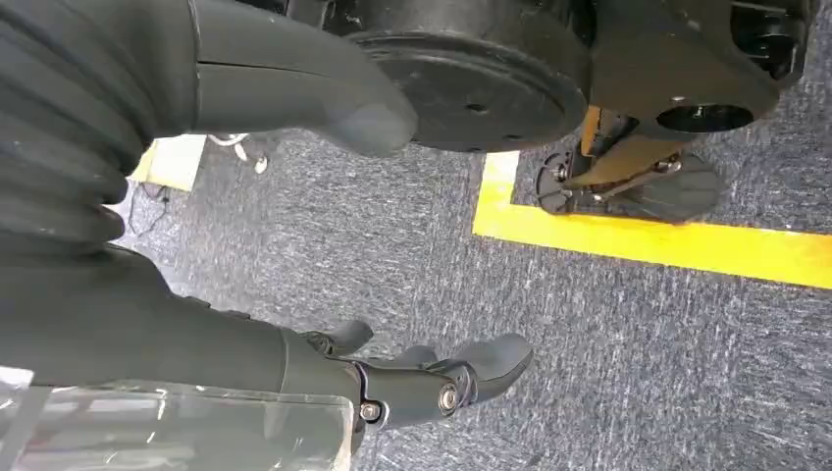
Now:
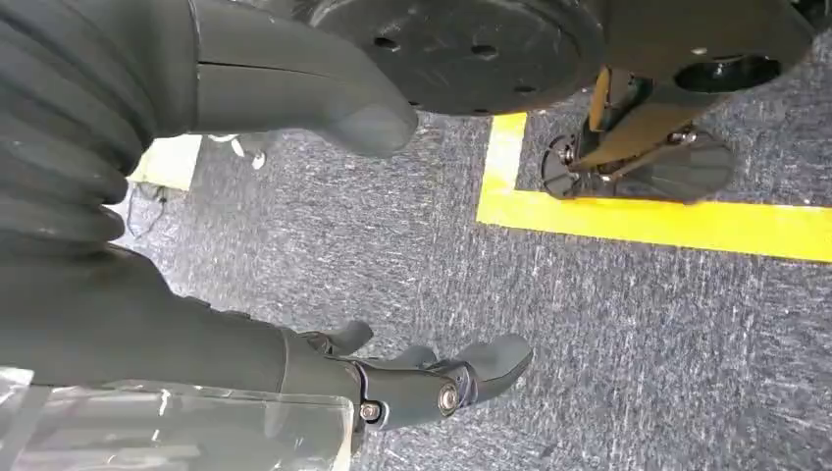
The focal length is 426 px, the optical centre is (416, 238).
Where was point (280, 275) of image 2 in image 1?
[279, 278]
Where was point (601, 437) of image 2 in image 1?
[587, 448]
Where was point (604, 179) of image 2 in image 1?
[596, 198]
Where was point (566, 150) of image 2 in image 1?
[560, 169]
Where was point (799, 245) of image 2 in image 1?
[780, 268]
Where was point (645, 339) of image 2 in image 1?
[631, 353]
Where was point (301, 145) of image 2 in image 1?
[303, 151]
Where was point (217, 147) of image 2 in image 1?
[220, 150]
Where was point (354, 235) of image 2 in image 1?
[353, 242]
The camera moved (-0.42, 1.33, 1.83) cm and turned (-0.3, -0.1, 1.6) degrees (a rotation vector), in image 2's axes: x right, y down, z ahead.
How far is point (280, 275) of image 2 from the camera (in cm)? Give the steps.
Same point in image 1: (279, 278)
Lens distortion: small
With the camera's turn undone = (279, 278) rotated by (0.3, 0.1, -1.6) degrees = (281, 280)
Disparity in y = 280 - 275 = 5 px, too small to triangulate
Depth ≈ 107.0 cm
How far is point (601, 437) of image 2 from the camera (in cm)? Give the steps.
Same point in image 1: (587, 448)
Lens distortion: small
With the camera's turn undone = (587, 448) rotated by (0.3, 0.1, -1.6) degrees = (593, 441)
Disparity in x = 593 - 601 = -8 px, too small to triangulate
Depth ≈ 58.8 cm
